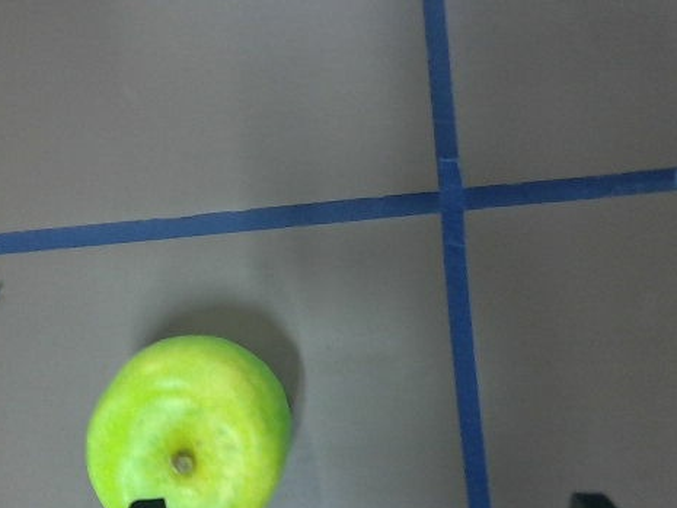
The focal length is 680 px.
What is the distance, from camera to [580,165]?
279mm

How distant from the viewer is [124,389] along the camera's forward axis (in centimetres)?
25.2

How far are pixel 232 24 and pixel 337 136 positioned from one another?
64mm

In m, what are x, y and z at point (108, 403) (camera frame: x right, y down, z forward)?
(-0.088, 0.057, 0.253)

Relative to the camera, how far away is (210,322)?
289 millimetres

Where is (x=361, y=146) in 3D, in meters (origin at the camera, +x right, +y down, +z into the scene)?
(0.010, -0.045, 0.285)

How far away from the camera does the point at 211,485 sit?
0.799 feet

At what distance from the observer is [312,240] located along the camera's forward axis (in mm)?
286

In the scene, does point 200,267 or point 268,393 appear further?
point 200,267

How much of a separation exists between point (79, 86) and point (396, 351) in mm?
177

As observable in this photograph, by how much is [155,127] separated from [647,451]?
0.806 ft

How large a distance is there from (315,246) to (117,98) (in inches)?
4.18

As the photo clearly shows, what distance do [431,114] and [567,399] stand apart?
0.130m

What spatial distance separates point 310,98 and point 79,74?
10.0 centimetres

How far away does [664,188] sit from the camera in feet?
0.912

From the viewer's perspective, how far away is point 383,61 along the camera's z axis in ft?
0.926

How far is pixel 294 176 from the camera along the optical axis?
0.940ft

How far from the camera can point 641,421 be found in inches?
10.99

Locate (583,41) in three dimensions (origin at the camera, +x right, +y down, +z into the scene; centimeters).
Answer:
(9.8, -8.6, 27.8)
